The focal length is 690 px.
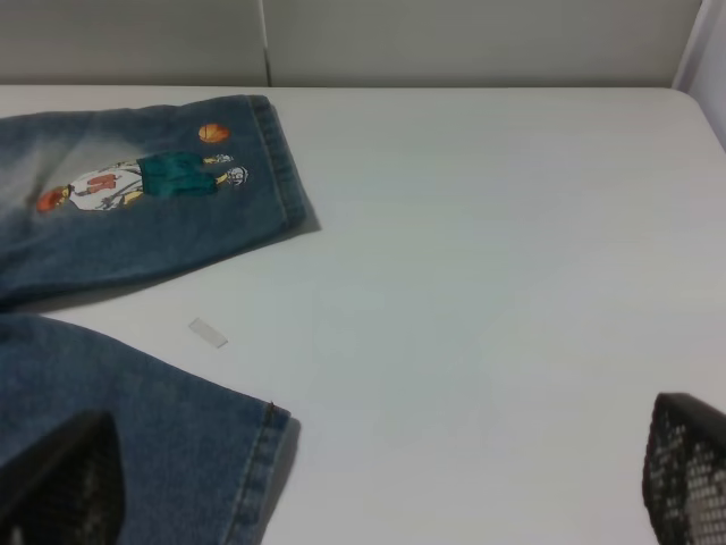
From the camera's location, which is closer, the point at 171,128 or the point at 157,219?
the point at 157,219

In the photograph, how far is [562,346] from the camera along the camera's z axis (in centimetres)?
45.7

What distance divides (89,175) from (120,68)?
170 mm

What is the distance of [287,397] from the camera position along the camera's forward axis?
1.404 ft

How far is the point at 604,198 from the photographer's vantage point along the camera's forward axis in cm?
56.3

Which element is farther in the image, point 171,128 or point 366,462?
point 171,128

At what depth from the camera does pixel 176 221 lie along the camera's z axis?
1.718 feet

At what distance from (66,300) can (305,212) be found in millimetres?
181

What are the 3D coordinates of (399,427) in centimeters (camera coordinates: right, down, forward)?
(1.9, 9.3, 41.4)

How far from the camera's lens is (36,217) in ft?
1.719

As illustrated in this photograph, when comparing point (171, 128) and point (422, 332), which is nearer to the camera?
point (422, 332)

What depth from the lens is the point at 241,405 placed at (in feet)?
1.367

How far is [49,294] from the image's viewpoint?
479mm

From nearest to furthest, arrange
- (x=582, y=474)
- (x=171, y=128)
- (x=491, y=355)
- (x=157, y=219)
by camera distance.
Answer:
(x=582, y=474), (x=491, y=355), (x=157, y=219), (x=171, y=128)

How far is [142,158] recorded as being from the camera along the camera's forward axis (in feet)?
1.870

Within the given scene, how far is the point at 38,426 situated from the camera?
40.9 cm

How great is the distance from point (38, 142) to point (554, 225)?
1.419ft

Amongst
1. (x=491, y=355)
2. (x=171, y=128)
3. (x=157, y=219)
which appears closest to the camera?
(x=491, y=355)

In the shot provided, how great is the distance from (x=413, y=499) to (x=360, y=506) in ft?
0.098

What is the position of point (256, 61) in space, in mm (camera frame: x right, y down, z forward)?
(-107, -203, 670)

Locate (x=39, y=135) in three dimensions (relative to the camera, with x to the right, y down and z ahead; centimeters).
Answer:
(-28.0, -11.7, 59.6)

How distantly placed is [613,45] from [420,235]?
29.8 cm

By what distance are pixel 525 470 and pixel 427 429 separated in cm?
6.0
